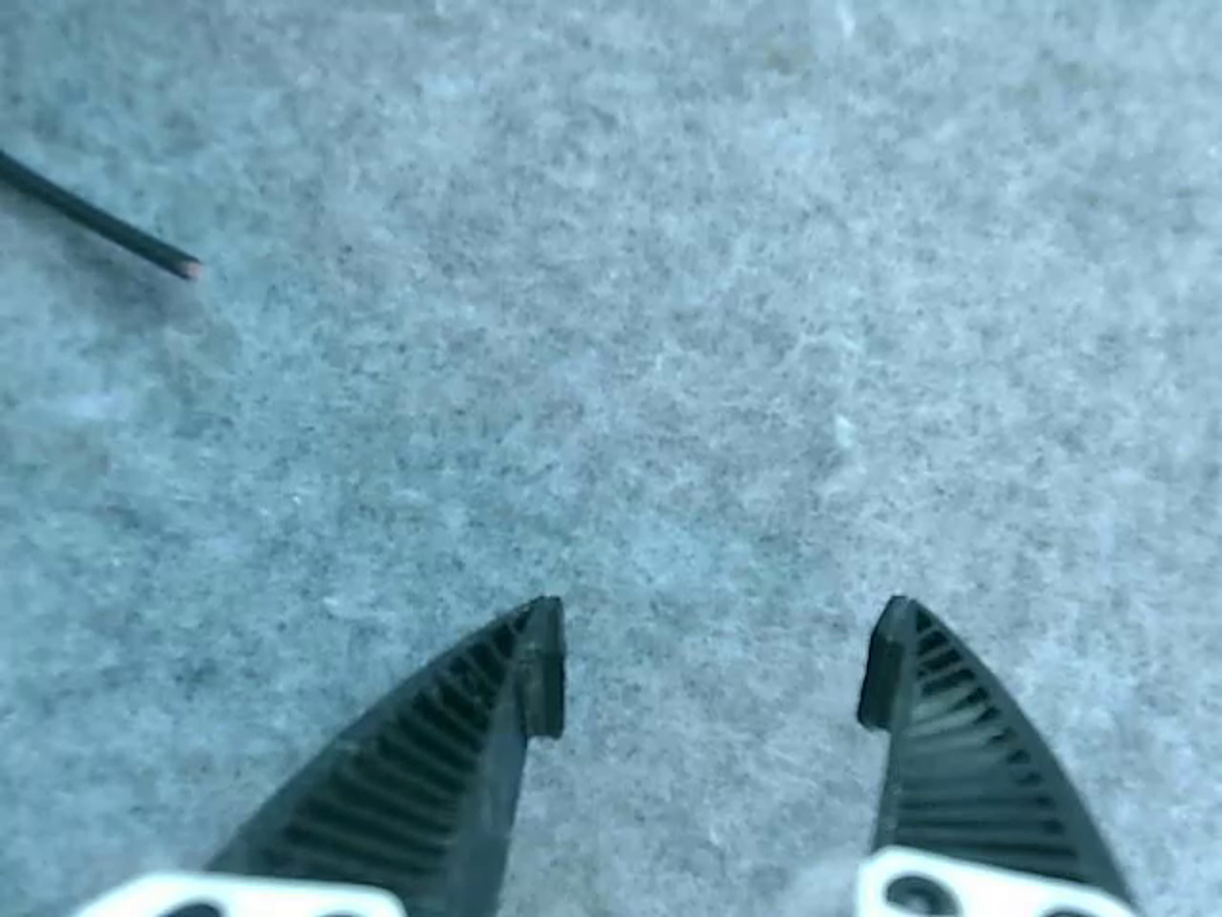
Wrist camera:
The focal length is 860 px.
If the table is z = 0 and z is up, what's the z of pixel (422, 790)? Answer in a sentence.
It's 4.0 cm up.
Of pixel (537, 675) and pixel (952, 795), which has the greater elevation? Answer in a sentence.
Pixel (952, 795) is higher.
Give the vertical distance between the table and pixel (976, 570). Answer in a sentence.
Its height is 0.0 cm.
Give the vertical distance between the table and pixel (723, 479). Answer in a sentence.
It's 0.0 cm up.
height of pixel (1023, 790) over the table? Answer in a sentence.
Its height is 4.8 cm.
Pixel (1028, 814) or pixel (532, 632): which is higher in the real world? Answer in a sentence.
Pixel (1028, 814) is higher.
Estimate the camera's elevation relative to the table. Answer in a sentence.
The camera is at 13.2 cm.
